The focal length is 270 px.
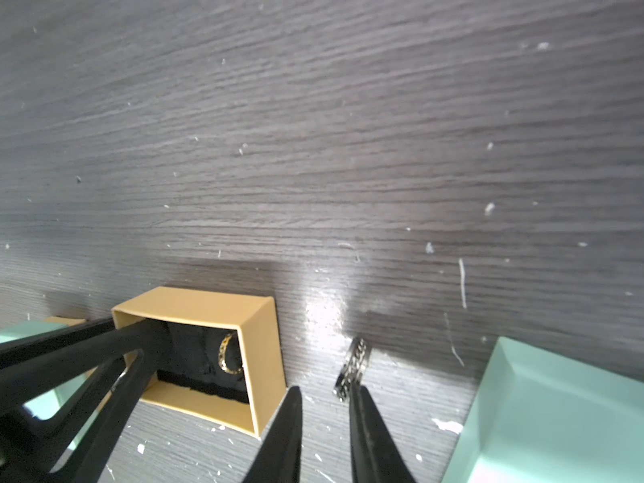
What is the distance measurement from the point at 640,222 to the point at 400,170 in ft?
0.215

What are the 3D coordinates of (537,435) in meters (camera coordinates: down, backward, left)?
(0.054, -0.077, -0.065)

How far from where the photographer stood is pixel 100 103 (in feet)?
0.474

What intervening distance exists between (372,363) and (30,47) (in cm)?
23.9

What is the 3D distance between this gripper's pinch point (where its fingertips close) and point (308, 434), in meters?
0.061

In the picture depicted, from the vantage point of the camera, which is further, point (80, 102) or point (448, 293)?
point (80, 102)

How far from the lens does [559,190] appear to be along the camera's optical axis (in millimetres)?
74

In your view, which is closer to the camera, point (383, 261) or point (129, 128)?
point (383, 261)

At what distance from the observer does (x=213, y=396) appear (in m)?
0.136

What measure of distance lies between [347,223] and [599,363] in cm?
9.1

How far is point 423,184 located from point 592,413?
76mm

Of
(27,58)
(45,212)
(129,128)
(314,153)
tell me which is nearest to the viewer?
(314,153)

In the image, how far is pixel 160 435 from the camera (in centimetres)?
20.1

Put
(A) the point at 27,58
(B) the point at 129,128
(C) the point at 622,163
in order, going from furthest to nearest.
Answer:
1. (A) the point at 27,58
2. (B) the point at 129,128
3. (C) the point at 622,163

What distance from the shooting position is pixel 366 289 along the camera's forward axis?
0.106 m

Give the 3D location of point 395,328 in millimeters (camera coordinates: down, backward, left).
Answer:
(32, -105, -29)

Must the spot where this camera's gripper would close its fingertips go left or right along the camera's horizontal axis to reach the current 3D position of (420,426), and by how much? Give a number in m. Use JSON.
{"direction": "right", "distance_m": 0.036}

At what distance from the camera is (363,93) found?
0.297 ft

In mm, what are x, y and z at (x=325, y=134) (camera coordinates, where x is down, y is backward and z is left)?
(-36, -99, -2)

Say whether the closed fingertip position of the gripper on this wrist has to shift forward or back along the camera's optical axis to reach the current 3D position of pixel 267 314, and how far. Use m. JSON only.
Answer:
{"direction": "forward", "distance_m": 0.026}

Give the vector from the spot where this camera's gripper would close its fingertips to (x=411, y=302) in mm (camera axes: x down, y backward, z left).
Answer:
(-30, -5, -29)

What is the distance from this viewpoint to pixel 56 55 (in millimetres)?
150

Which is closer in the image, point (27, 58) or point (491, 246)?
point (491, 246)

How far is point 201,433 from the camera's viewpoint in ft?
0.585

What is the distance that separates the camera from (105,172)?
0.155 metres
